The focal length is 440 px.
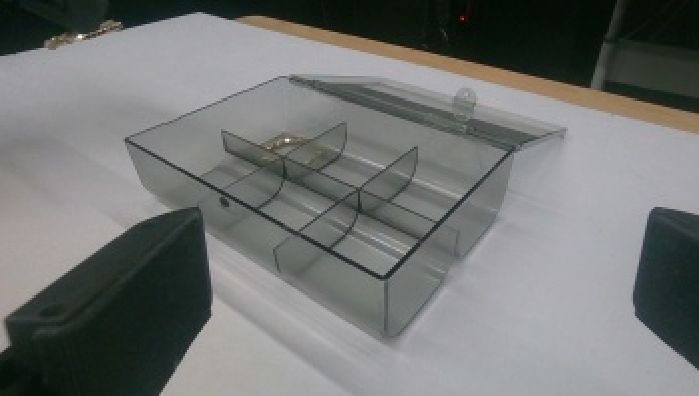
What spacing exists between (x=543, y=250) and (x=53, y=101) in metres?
0.419

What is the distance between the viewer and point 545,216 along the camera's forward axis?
255 mm

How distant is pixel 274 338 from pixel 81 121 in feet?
0.924

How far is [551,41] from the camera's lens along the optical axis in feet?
6.063

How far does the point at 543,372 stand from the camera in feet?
0.567

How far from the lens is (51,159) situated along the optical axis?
31.6cm

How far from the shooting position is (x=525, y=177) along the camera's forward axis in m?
0.288

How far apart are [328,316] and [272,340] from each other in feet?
0.087

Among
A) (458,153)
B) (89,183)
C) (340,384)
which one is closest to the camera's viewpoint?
(340,384)

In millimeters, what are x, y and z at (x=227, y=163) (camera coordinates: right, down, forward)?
(-83, -24, 304)

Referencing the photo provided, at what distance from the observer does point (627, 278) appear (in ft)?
0.699

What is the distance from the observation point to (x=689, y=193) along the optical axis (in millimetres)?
270

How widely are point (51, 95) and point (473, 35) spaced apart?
1963 millimetres

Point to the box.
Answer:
(328, 204)

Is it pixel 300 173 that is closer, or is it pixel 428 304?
pixel 428 304

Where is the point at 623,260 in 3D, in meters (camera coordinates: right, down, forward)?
(0.145, 0.033, 0.224)

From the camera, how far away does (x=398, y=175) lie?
27.0 centimetres

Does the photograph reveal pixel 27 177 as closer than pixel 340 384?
No
